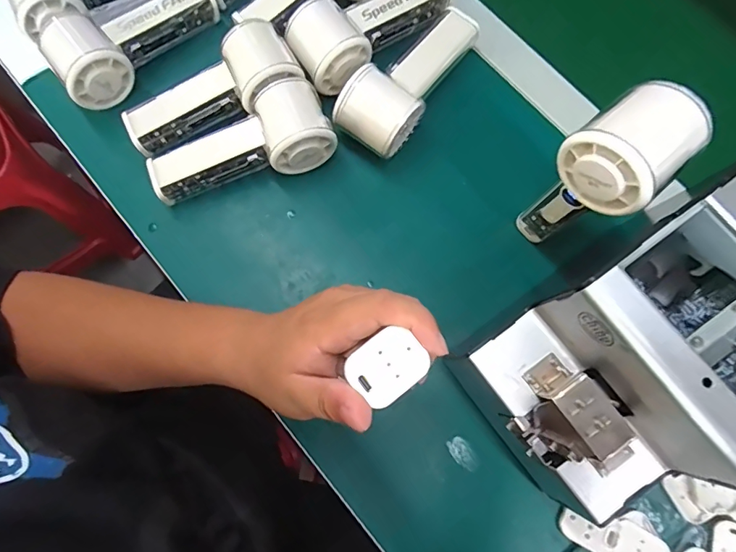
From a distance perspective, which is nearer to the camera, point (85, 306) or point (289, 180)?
point (85, 306)

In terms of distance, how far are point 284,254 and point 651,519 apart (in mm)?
349

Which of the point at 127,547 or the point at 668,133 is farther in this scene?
the point at 668,133

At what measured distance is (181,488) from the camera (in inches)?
11.51

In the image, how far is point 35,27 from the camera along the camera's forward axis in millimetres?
375

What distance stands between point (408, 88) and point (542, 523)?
359 mm

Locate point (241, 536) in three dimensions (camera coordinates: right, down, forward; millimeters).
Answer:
(-90, 184, 316)

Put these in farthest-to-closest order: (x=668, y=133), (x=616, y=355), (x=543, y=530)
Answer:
1. (x=543, y=530)
2. (x=616, y=355)
3. (x=668, y=133)

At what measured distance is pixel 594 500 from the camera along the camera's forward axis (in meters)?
0.285

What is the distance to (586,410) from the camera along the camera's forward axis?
27.2 centimetres

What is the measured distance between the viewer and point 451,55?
40.4 cm

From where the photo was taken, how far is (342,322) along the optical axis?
23.1 centimetres

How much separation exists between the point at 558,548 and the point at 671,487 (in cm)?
9.8

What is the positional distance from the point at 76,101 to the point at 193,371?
0.931 ft

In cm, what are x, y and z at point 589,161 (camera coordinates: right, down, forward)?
(12.8, -6.7, 27.7)

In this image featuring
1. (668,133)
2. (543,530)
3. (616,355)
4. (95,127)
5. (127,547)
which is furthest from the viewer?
(95,127)

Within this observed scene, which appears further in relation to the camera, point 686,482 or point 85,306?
point 686,482

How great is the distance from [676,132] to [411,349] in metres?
0.192

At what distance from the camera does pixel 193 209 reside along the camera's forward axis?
38.4 centimetres

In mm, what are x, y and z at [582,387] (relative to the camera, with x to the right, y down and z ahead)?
(122, 65, 274)

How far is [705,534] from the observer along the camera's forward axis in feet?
1.163

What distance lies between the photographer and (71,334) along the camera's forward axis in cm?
29.2

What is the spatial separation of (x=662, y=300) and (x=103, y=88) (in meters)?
0.485
